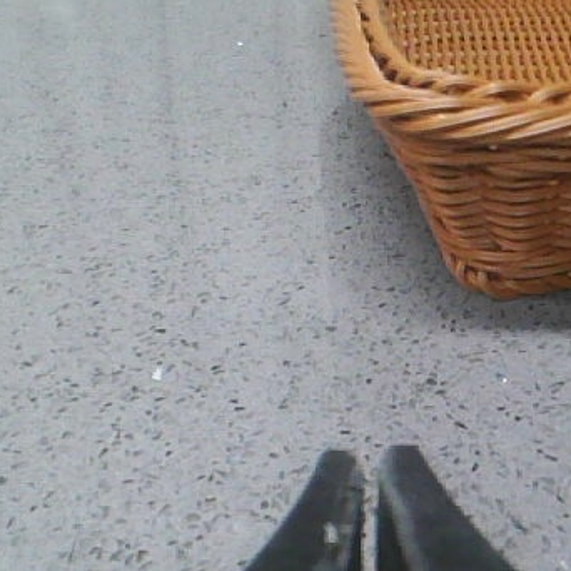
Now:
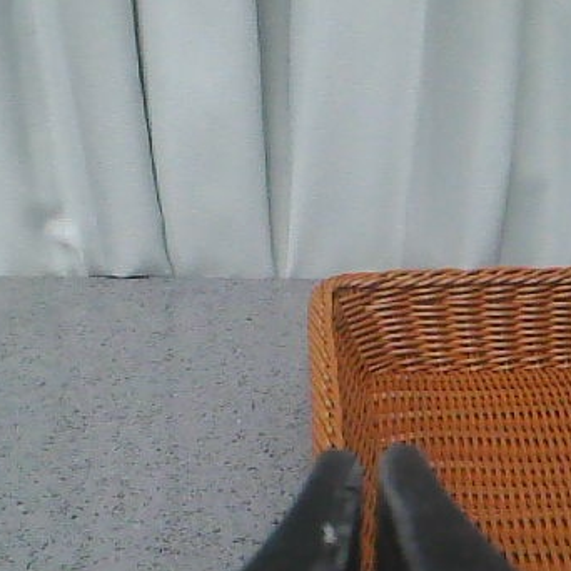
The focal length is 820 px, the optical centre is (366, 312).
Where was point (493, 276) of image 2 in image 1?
out of view
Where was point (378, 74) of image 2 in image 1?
out of view
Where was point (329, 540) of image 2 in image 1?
on the gripper
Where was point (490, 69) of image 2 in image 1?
out of view
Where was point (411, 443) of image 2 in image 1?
[436, 49]
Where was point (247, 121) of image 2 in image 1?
out of view
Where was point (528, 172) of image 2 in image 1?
out of view
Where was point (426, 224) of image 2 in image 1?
out of view
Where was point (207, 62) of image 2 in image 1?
out of view
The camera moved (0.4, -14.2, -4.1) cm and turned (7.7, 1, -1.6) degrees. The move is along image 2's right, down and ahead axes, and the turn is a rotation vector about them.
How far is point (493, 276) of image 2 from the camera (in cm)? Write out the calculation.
Same point in image 1: out of view, so can't triangulate
Depth ≈ 51.0 cm
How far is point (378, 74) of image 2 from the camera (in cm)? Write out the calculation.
Same point in image 1: out of view, so can't triangulate
Depth ≈ 57.3 cm
